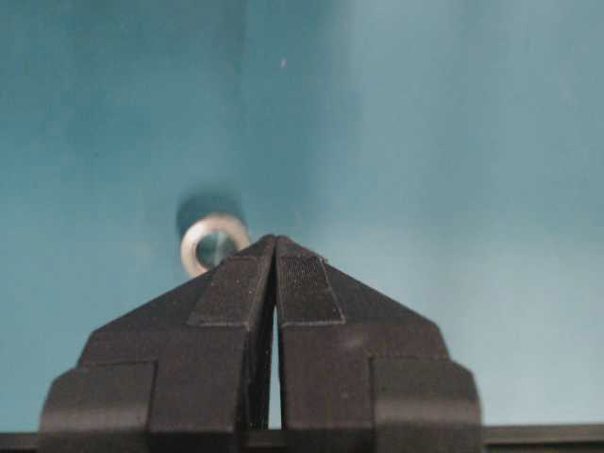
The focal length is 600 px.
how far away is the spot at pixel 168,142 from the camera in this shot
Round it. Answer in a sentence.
In camera coordinates, the spot at pixel 168,142 has a depth of 9 inches.
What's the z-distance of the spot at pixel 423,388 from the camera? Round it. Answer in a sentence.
The spot at pixel 423,388 has a depth from the camera of 3 inches.
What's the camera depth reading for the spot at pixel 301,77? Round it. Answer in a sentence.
From the viewpoint of this photo, the spot at pixel 301,77 is 9 inches away.
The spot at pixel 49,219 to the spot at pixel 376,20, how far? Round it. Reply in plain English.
Straight-line distance, the spot at pixel 49,219 to the spot at pixel 376,20: 6 inches.
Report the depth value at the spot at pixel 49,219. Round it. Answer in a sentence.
Judging by eye, the spot at pixel 49,219 is 9 inches from the camera.
